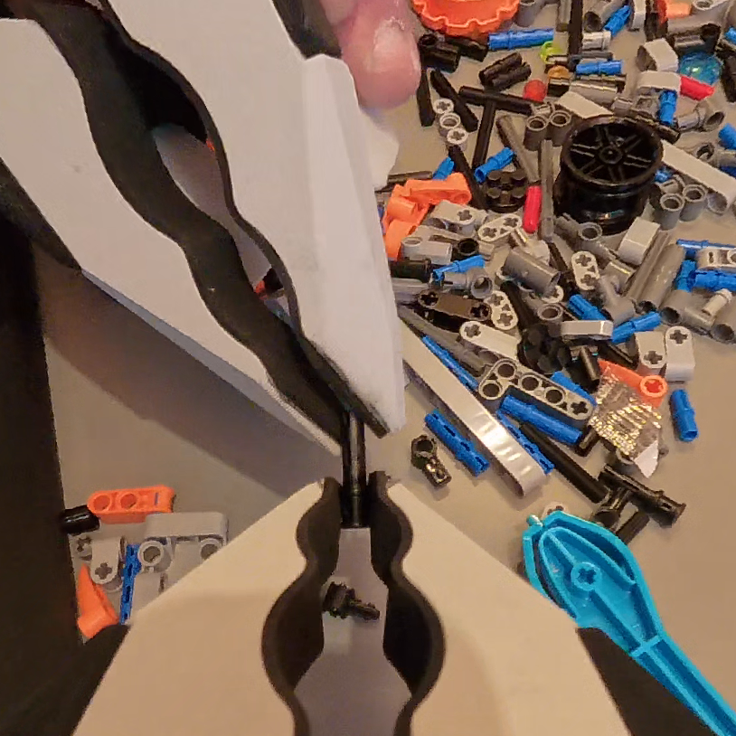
camera range to pixel 200,454	219 millimeters.
camera range to pixel 152,36	137 millimeters.
camera range to pixel 447,130	286 millimeters.
camera range to pixel 130,647	83 millimeters.
camera range to pixel 123,401	232 millimeters.
camera range to pixel 40,489	204 millimeters.
pixel 447,130 distance from pixel 200,454	147 millimeters.
point-to-point distance pixel 40,489–pixel 152,36	124 millimeters.
